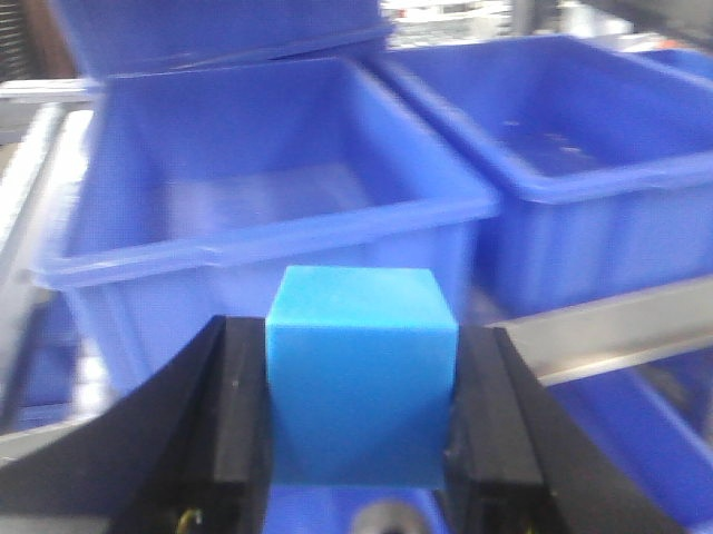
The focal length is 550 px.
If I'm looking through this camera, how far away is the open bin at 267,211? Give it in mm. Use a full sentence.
The estimated depth of the open bin at 267,211 from the camera is 752 millimetres.
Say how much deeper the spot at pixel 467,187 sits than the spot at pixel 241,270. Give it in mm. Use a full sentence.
How much farther the spot at pixel 467,187 is than the spot at pixel 241,270 from the camera: 79 millimetres.
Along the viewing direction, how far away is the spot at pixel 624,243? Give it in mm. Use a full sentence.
The z-distance from the camera to the spot at pixel 624,243 is 514 millimetres.
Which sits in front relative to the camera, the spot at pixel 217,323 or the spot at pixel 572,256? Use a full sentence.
Of the spot at pixel 217,323 and the spot at pixel 572,256, nearest the camera position is the spot at pixel 217,323.
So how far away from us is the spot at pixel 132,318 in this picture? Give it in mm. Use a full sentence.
Relative to the camera, the spot at pixel 132,318 sits at a depth of 436 millimetres.
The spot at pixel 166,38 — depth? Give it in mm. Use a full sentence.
The estimated depth of the spot at pixel 166,38 from the camera is 767 millimetres.
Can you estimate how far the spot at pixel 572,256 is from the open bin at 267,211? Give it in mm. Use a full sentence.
The Euclidean distance from the open bin at 267,211 to the spot at pixel 572,256 measures 397 millimetres.
